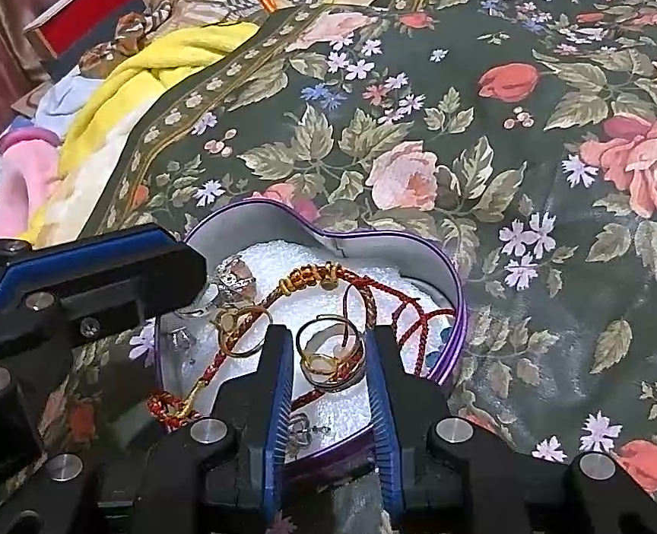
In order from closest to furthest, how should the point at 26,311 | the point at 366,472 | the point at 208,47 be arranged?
the point at 26,311
the point at 366,472
the point at 208,47

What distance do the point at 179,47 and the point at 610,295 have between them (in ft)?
1.313

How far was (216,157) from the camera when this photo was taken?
0.752 ft

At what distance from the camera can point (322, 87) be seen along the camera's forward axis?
0.239 meters

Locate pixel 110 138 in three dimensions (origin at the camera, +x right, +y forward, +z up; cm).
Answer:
(-16.2, 31.4, 9.3)

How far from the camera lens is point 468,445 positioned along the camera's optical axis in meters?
0.077

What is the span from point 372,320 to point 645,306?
9.4 cm

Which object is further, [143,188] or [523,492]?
[143,188]

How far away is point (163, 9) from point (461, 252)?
842 millimetres

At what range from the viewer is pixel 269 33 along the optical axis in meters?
0.316

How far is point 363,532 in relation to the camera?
0.426 ft

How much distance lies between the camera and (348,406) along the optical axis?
129mm

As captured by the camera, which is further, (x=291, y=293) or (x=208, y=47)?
(x=208, y=47)

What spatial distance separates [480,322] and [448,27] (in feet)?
0.570

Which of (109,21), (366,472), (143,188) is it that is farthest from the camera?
(109,21)

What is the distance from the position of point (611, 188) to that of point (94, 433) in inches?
8.53

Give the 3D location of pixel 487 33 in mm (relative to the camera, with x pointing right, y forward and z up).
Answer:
(88, 223, 126)

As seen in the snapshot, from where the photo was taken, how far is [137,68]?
390 millimetres

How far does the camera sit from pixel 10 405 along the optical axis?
6.5cm

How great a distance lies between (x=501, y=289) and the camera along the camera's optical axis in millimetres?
162

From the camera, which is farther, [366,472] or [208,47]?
[208,47]

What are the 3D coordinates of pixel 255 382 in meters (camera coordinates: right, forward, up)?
(-0.015, 0.097, -0.025)

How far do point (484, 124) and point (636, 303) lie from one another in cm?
10.1
